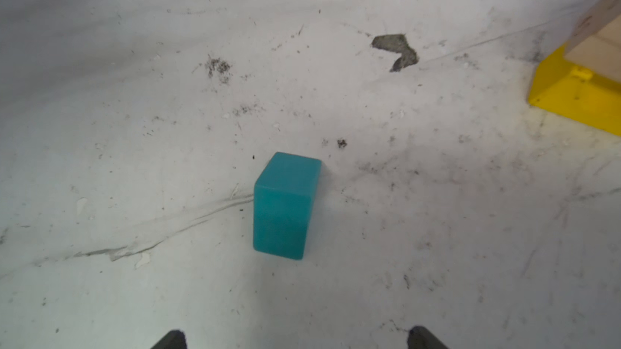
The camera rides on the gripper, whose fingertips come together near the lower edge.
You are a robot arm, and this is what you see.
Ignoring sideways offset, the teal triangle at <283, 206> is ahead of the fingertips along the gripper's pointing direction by 0.05 metres.
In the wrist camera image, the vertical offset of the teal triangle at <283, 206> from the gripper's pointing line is 0.03 metres up.
